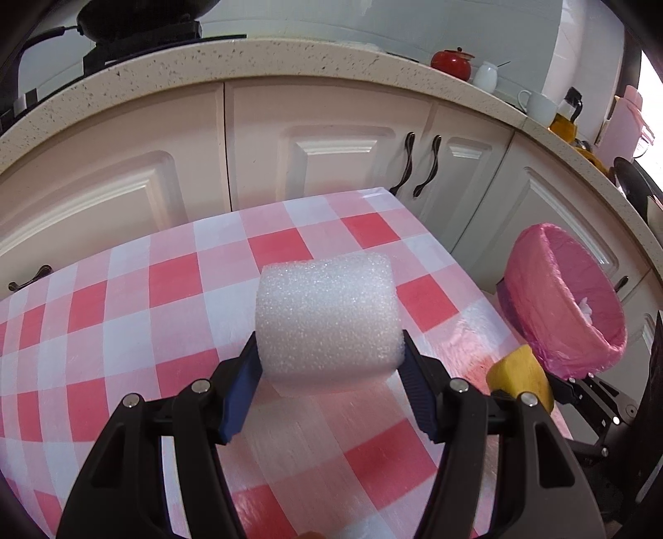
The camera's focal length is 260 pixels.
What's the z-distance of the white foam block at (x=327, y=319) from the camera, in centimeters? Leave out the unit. 9.8
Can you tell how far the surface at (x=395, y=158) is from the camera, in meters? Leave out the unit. 0.362
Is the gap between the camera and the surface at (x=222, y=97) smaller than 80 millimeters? No
